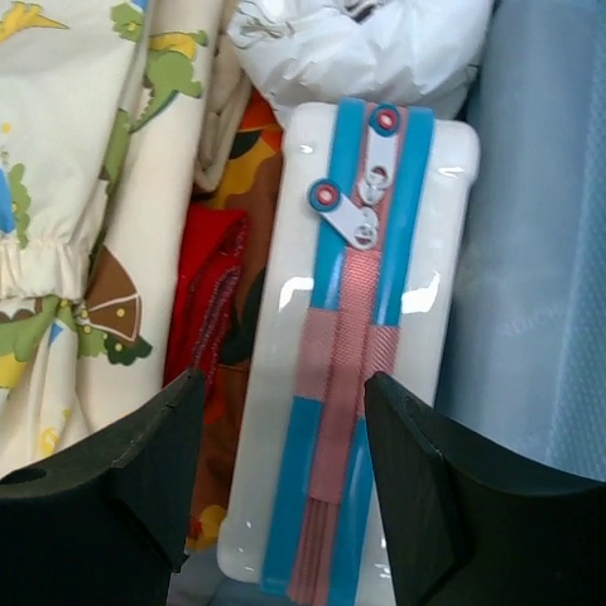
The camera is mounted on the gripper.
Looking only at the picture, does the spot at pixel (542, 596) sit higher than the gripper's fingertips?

no

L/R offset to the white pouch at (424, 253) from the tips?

right by 53 mm

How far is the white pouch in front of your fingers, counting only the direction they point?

roughly 57 mm

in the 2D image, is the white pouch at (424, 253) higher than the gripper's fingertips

yes

